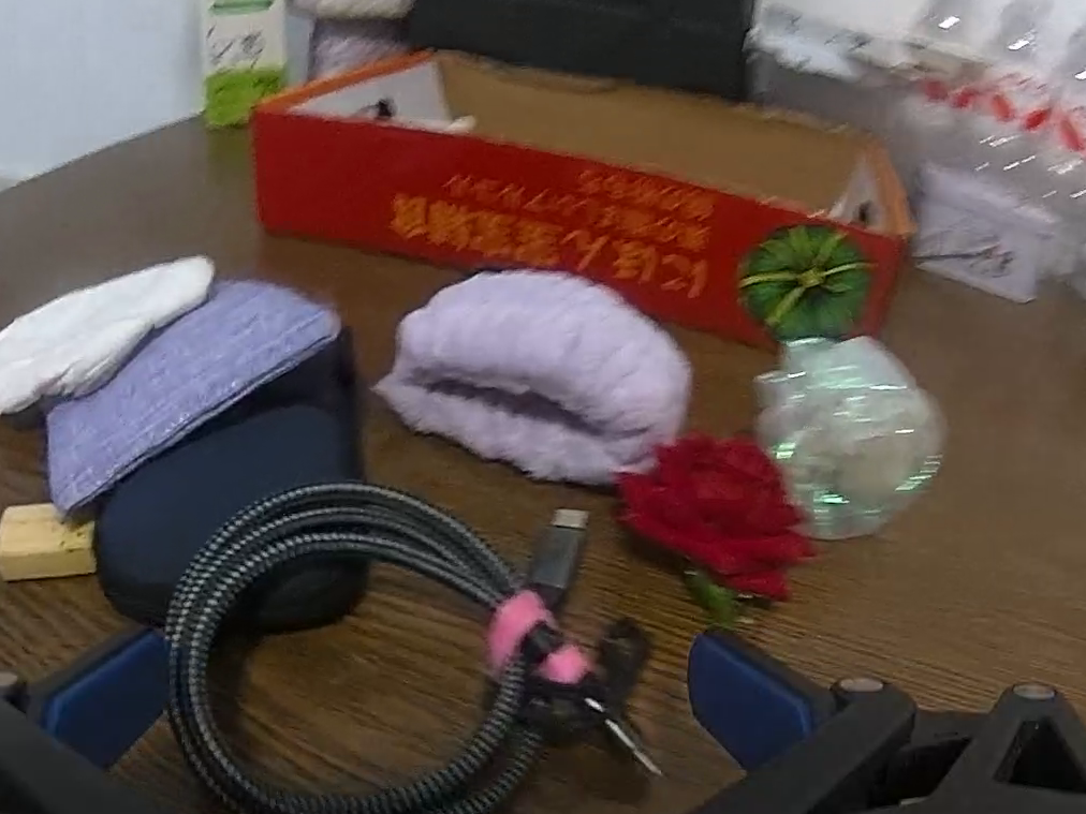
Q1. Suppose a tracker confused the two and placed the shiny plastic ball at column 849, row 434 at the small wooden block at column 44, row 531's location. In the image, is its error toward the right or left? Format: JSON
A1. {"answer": "left"}

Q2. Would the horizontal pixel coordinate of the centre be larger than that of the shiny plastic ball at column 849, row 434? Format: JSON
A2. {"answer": "no"}

